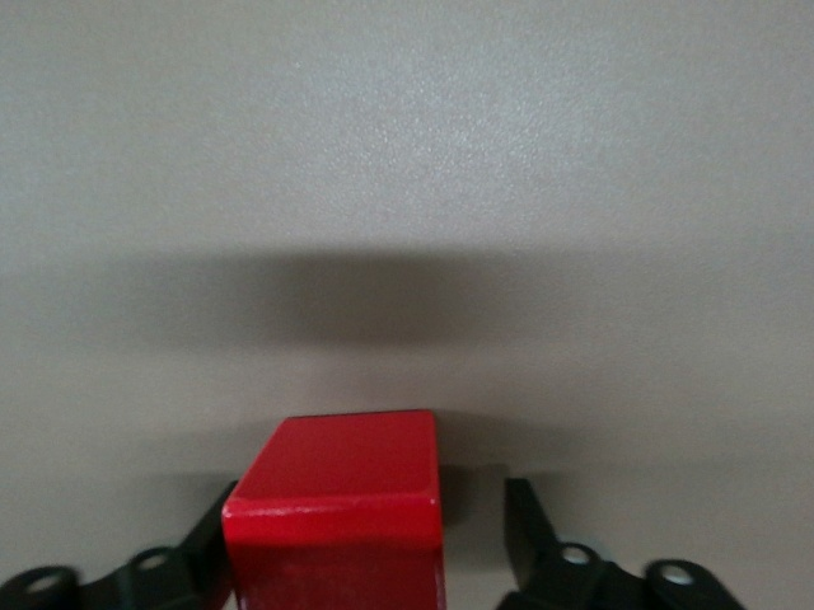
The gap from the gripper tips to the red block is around 6 centimeters.
